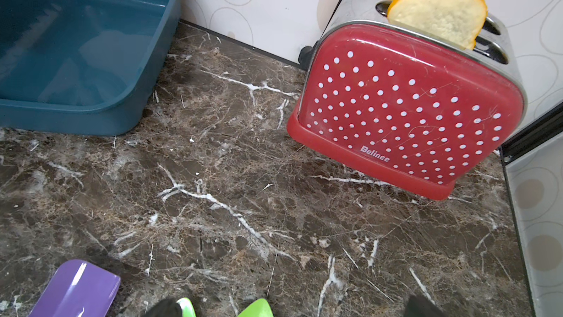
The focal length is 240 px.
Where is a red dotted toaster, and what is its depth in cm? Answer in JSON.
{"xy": [409, 105], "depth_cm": 27.6}
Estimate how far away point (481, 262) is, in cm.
35.3
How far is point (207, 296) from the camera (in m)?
0.274
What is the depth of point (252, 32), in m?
0.517
